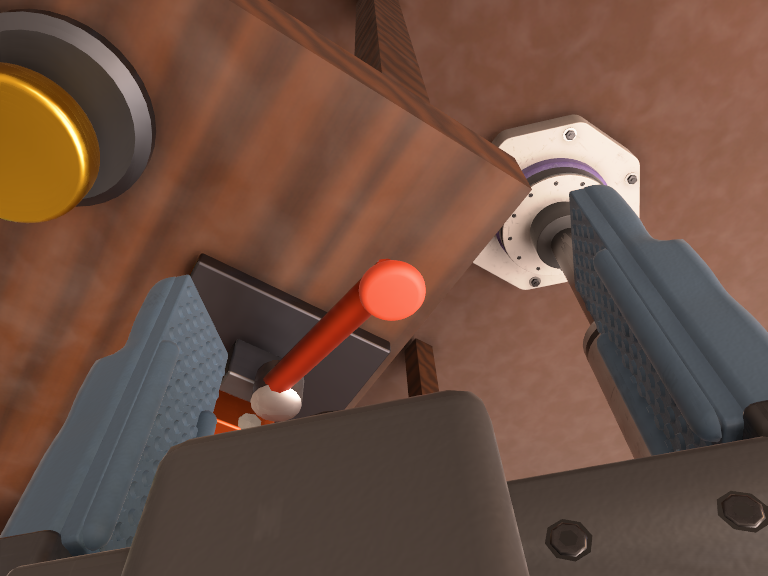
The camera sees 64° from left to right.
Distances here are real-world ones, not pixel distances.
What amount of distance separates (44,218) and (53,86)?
6.4 centimetres

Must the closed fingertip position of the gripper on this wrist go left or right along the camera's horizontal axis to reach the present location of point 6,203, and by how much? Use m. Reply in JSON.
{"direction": "left", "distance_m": 0.182}

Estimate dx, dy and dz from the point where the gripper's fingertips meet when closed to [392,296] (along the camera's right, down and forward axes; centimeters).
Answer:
(0.3, 0.6, 9.6)

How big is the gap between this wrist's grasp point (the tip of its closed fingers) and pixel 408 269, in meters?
0.092

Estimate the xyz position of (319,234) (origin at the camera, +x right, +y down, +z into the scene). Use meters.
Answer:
(-0.040, -0.033, 0.378)

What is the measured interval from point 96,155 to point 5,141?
1.48 inches

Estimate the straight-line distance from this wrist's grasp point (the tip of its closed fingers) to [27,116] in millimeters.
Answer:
209

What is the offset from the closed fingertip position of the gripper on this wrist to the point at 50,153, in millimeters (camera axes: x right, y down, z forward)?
(-154, -59, 124)

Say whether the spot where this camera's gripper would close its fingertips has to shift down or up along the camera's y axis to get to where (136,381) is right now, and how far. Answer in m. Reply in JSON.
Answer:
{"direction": "down", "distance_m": 0.021}

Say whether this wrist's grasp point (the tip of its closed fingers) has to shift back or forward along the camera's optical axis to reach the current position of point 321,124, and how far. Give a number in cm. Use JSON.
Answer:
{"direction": "forward", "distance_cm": 18.1}

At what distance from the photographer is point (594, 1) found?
106.9 cm

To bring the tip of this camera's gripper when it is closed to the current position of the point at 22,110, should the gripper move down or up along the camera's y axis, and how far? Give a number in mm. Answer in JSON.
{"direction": "up", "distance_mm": 76}

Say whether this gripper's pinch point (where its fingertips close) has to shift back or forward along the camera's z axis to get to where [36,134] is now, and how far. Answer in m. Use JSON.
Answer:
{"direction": "forward", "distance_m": 0.119}

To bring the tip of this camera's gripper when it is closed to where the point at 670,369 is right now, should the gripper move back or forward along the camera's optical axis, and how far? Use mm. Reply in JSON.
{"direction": "back", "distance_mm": 63}

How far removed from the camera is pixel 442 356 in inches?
59.19

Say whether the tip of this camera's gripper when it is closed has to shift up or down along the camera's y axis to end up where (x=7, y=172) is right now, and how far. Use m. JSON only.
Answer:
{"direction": "up", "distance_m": 0.051}

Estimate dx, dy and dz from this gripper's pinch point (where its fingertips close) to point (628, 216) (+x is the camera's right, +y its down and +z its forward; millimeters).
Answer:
(51, -13, -28)

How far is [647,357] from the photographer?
112mm

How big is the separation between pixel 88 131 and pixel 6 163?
40 mm

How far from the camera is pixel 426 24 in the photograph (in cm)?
108.1
